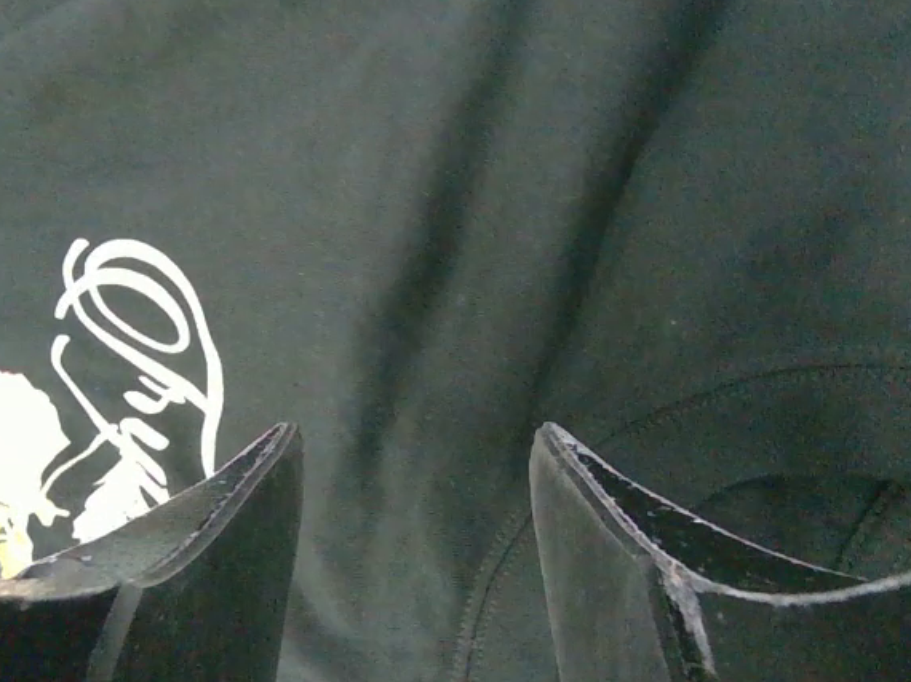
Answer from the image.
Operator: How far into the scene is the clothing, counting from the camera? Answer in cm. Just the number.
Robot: 17.6
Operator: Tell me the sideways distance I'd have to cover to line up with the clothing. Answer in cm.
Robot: 0.9 right
